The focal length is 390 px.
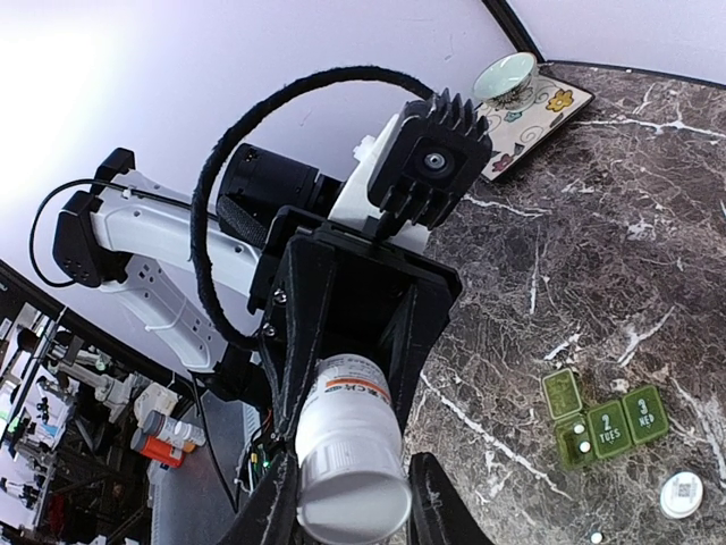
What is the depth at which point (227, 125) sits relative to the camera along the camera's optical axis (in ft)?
1.928

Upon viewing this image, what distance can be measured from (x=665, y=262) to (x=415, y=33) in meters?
0.549

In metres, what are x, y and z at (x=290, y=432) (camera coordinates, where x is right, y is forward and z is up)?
(-0.020, 0.121, -0.053)

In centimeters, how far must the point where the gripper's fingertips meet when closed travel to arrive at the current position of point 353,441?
1.2

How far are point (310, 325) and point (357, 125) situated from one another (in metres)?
0.572

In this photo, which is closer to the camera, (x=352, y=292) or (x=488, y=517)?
(x=352, y=292)

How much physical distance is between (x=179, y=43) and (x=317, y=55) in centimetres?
22.8

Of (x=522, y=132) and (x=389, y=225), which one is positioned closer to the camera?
(x=389, y=225)

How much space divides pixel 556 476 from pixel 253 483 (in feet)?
1.394

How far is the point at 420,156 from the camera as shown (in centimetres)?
13.7

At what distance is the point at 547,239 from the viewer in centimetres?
39.6

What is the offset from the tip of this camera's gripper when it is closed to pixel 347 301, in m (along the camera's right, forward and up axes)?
(-0.003, 0.090, 0.039)

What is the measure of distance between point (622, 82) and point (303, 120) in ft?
1.672

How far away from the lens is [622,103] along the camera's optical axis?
0.402m

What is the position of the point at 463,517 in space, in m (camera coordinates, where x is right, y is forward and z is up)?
(0.021, 0.063, -0.047)

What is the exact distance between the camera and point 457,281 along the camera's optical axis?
7.88 inches

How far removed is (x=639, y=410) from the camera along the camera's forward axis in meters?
0.214

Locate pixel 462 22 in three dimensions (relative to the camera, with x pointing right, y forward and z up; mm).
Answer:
(204, 599, 466)

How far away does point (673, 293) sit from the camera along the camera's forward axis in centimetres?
25.6

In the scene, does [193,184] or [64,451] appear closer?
[193,184]

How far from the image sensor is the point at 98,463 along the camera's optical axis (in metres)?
2.644

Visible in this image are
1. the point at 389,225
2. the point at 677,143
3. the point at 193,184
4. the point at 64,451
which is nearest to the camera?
the point at 389,225

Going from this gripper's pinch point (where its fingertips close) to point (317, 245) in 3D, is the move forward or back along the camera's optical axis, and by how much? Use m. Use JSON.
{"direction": "forward", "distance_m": 0.071}

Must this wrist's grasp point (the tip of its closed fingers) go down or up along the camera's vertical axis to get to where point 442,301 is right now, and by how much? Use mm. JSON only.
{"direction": "up", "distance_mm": 39}

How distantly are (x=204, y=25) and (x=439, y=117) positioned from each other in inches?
22.60

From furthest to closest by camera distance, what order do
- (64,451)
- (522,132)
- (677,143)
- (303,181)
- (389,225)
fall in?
1. (64,451)
2. (522,132)
3. (677,143)
4. (303,181)
5. (389,225)

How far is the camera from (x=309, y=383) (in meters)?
0.128
